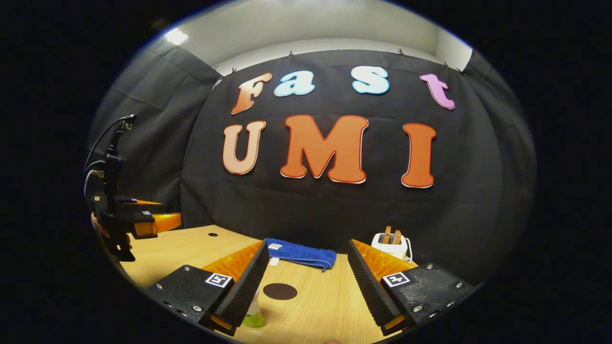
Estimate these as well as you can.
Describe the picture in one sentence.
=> A fisheye view shows gripper jaws over a light wooden table with a blue cloth and a white toaster, in front of a black backdrop with colourful letters reading "Fast UMI".
Which of the toaster seen at column 389, row 243 and pixel column 414, row 201 is the camera farther from? Return JSON.
=> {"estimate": "pixel column 414, row 201"}
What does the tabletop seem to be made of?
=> It seems to be made of light wood or a wood-look laminate.
the depth at the blue cloth seen at column 301, row 253 (m)? Return JSON.
=> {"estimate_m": 0.519}
the depth at pixel column 380, row 71 (m)? Return JSON.
=> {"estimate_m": 0.503}
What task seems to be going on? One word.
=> Manipulation
